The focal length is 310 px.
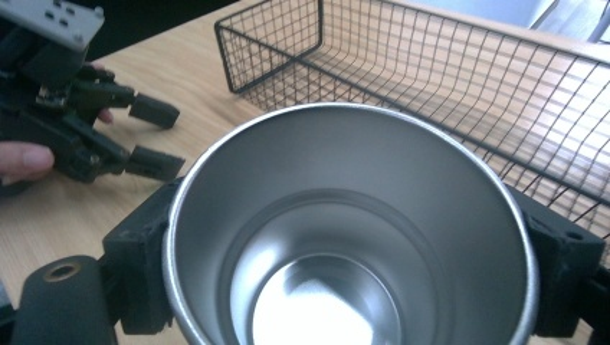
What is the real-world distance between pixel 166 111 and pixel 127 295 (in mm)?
263

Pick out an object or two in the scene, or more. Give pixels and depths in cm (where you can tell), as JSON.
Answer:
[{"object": "shiny steel cup", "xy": [346, 237], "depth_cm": 11.2}, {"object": "black wire basket", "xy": [445, 79]}]

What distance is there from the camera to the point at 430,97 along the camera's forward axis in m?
0.326

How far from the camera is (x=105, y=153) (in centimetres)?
22.0

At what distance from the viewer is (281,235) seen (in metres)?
0.107

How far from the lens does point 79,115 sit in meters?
0.256

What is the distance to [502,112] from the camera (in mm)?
302

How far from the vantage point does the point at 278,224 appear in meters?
0.105

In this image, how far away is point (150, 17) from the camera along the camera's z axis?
0.996m

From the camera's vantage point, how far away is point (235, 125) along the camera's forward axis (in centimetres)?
31.3

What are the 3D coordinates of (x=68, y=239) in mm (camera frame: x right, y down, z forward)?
(-176, 50, 231)

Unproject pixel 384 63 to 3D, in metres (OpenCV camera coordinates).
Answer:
(0.095, -0.128, 0.370)

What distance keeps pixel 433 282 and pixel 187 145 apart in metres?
0.258

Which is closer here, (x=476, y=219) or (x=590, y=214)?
(x=476, y=219)

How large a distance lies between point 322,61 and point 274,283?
327 mm

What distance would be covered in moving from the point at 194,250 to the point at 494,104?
0.332 metres

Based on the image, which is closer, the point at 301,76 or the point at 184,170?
the point at 184,170

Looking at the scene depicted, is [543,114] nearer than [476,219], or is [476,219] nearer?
[476,219]
